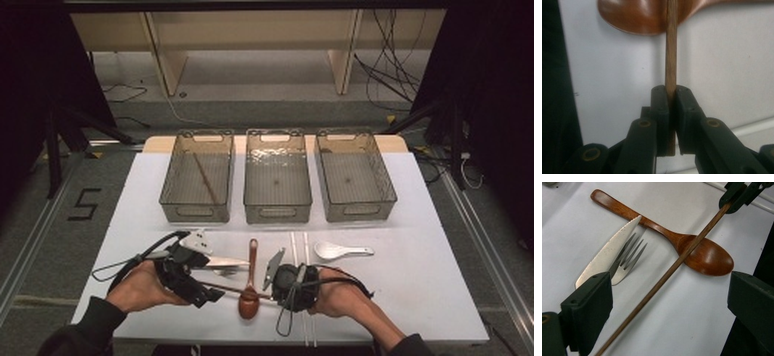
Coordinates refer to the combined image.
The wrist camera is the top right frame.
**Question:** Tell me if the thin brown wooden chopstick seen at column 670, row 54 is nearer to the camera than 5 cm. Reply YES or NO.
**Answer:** NO

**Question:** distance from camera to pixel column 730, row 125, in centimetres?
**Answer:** 12.4 cm

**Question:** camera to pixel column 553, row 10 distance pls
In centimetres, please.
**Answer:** 16.3 cm

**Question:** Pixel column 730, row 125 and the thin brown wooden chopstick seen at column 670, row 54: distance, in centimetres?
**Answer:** 7.8 cm

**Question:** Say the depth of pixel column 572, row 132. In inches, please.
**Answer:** 6.0 in

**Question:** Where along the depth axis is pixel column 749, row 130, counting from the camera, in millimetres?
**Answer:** 125 mm

